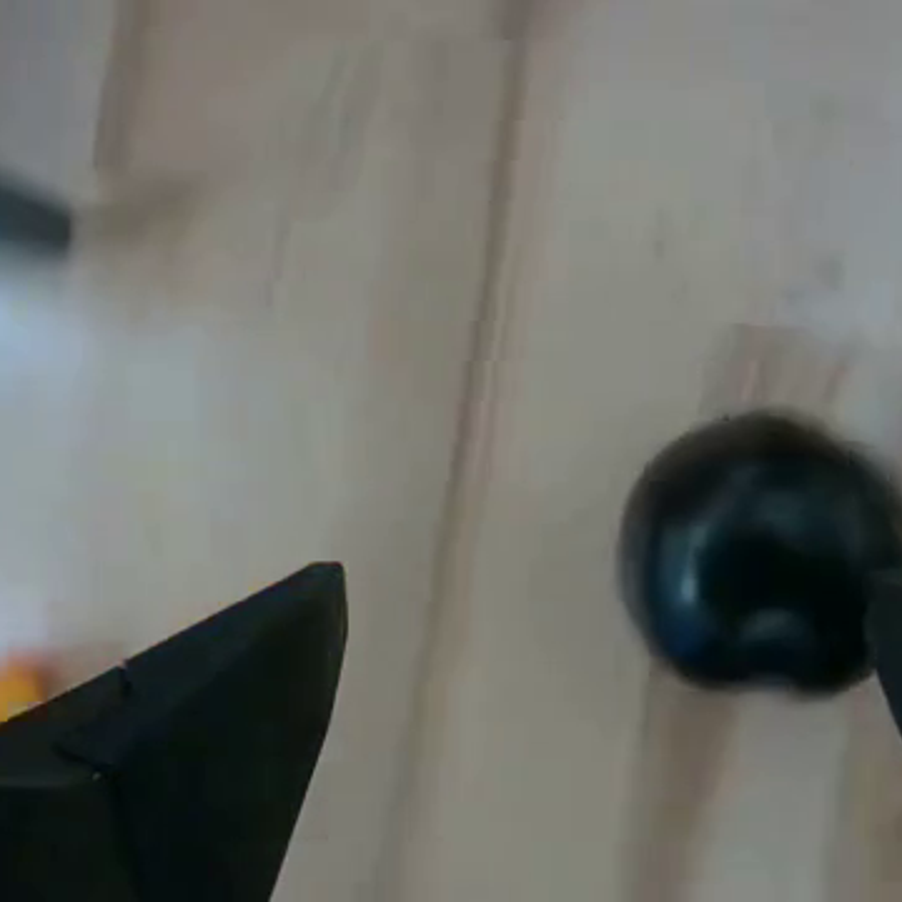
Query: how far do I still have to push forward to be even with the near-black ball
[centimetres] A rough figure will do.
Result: 4 centimetres
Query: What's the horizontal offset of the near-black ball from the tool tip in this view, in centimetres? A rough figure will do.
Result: right: 3 centimetres
